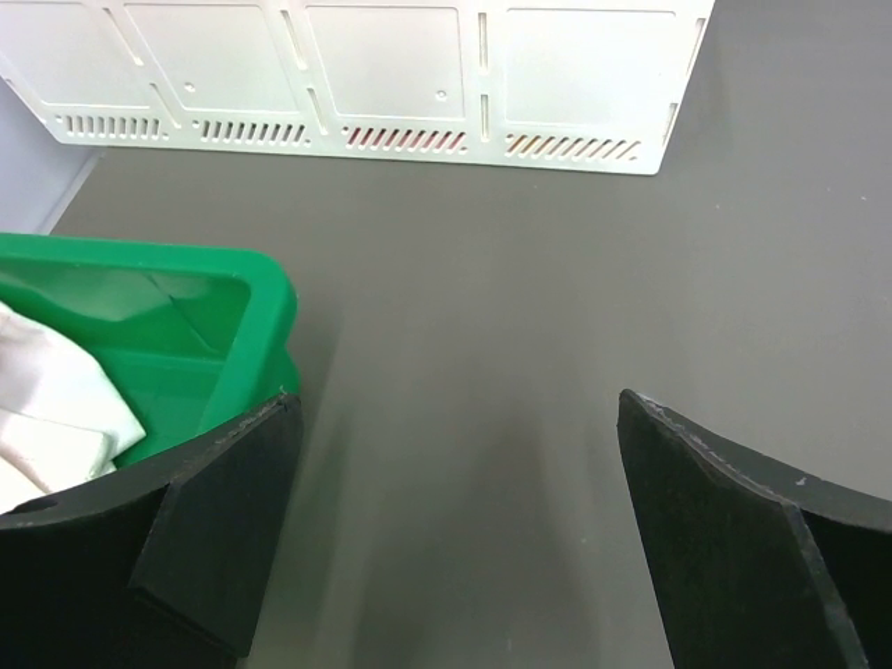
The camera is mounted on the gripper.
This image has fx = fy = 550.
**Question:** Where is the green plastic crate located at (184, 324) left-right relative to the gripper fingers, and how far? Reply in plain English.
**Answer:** Roughly 0.102m left.

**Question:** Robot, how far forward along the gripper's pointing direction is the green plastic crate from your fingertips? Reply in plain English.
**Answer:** Roughly 0.051m ahead of the tips.

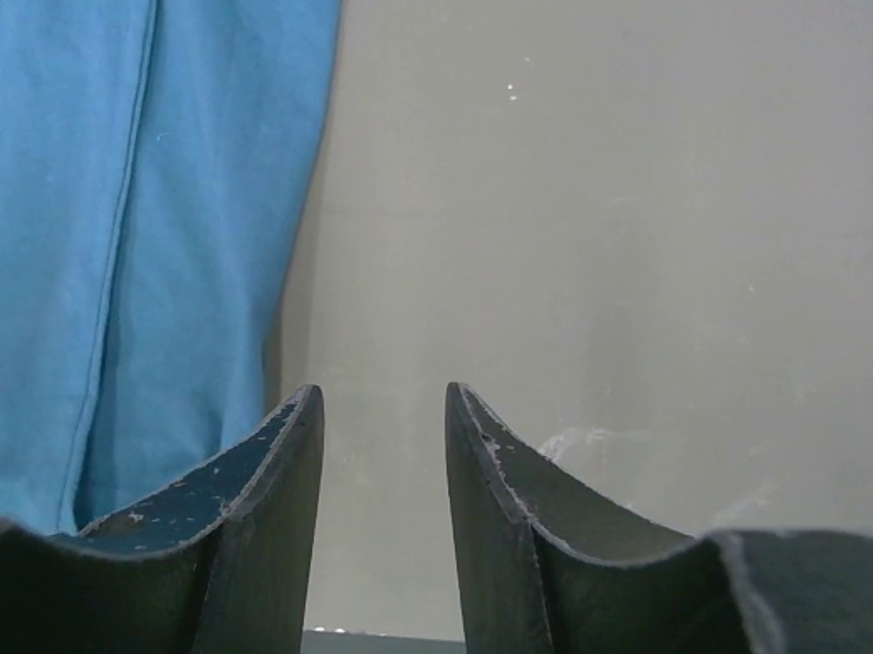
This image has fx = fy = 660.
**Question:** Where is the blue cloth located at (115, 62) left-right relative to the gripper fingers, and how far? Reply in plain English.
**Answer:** Roughly 0.123m left.

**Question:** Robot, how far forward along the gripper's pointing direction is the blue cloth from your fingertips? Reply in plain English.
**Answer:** Roughly 0.193m ahead of the tips.

